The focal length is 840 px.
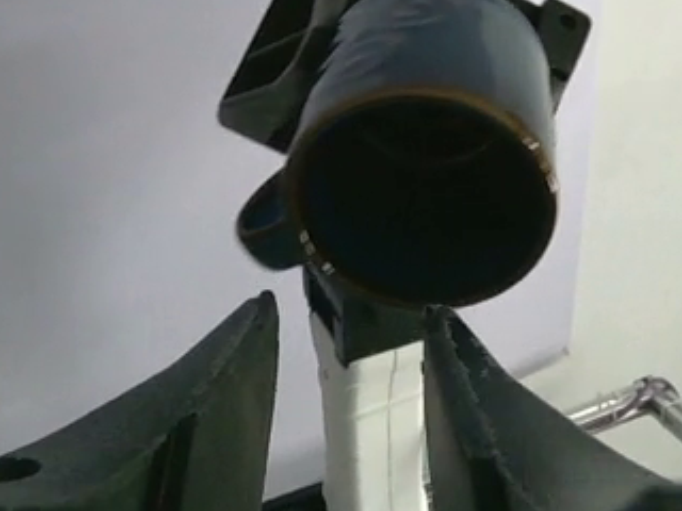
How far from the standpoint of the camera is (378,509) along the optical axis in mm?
516

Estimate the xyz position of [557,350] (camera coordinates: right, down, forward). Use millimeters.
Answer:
(290, 127, 1112)

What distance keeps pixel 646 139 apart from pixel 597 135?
3.24 inches

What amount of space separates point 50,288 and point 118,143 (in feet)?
0.47

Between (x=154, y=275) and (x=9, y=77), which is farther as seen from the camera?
(x=154, y=275)

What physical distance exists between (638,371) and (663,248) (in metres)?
0.21

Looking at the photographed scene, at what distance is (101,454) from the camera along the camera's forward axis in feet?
0.27

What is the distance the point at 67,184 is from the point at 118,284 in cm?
10.8

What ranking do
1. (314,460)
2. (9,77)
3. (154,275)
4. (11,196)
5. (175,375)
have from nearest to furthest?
(175,375) < (9,77) < (11,196) < (154,275) < (314,460)

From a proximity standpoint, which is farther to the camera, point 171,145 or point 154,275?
point 154,275

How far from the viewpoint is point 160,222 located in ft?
2.48

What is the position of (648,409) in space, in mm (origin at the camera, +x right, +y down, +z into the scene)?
(387, 194, 1037)

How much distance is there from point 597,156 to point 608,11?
17.7 cm

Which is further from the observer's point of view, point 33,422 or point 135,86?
point 33,422

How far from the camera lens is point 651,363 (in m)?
1.22

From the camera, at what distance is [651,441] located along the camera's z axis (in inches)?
49.00

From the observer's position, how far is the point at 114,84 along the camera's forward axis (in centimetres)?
68.5

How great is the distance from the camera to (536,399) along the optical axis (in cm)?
9.7

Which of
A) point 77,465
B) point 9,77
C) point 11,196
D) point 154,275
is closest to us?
point 77,465

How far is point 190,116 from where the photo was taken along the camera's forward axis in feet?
2.37

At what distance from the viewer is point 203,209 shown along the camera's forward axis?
0.77 m

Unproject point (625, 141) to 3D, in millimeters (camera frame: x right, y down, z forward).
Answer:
(349, -140, 1001)

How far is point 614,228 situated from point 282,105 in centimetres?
89.5
